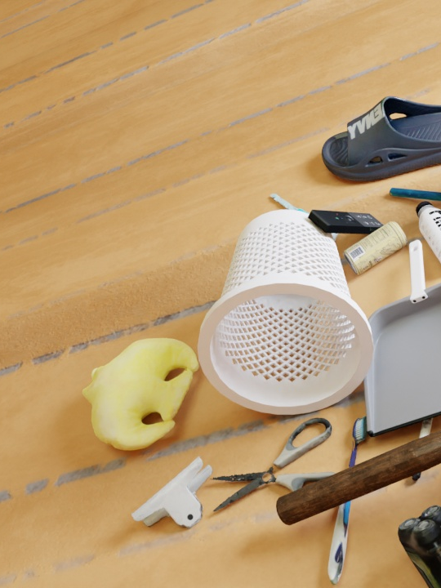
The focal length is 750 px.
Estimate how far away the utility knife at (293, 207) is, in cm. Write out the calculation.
Edges: (270, 194), (337, 237)
Actual size across the view ≈ 11.9 cm
Size in pixels = √((337 − 270)² + (237 − 194)²) = 80 px
Distance from the camera = focal length × actual size / size in pixels = 750 × 11.9 / 80 = 111.6 cm
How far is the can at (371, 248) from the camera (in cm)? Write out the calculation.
Edges: (349, 264), (402, 230)
Actual size across the view ≈ 8.5 cm
Size in pixels = √((402 − 349)² + (264 − 230)²) = 63 px
Distance from the camera = focal length × actual size / size in pixels = 750 × 8.5 / 63 = 101.2 cm
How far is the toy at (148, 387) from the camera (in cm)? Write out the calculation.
Edges: (82, 390), (188, 390)
Actual size across the view ≈ 13.9 cm
Size in pixels = 188 − 82 = 106 px
Distance from the camera = focal length × actual size / size in pixels = 750 × 13.9 / 106 = 98.3 cm
